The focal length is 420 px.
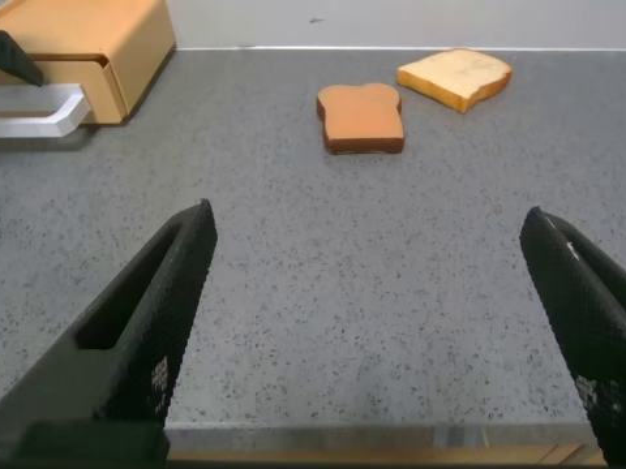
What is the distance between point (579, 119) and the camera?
0.476 m

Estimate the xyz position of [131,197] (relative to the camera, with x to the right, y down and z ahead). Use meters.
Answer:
(-0.168, -0.034, 0.402)

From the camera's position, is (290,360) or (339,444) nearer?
(339,444)

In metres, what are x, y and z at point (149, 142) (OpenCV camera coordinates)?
(-0.176, -0.099, 0.469)

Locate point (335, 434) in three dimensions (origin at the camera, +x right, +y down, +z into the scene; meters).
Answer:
(0.014, 0.118, 0.247)

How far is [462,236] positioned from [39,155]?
1.420 feet

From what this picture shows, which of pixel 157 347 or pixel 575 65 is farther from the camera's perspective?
pixel 575 65

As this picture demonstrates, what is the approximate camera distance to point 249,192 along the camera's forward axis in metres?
0.402

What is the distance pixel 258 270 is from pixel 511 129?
0.331 m

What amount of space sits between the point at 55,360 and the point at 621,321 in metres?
0.103

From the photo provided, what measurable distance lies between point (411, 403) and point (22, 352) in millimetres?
257

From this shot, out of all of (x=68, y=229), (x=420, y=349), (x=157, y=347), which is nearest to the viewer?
(x=157, y=347)

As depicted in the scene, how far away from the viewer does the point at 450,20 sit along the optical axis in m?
0.605

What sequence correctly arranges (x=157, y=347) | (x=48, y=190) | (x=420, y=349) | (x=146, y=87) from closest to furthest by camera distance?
(x=157, y=347), (x=420, y=349), (x=48, y=190), (x=146, y=87)

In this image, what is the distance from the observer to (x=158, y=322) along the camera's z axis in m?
0.086

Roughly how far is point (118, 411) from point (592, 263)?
102 mm

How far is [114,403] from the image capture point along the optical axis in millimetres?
69

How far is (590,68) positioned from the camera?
574mm

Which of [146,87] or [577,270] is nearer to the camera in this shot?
[577,270]

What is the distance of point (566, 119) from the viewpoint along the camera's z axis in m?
0.477

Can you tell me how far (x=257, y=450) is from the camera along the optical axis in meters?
0.257

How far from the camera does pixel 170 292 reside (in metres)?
0.092

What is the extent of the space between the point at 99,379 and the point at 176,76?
0.586 meters
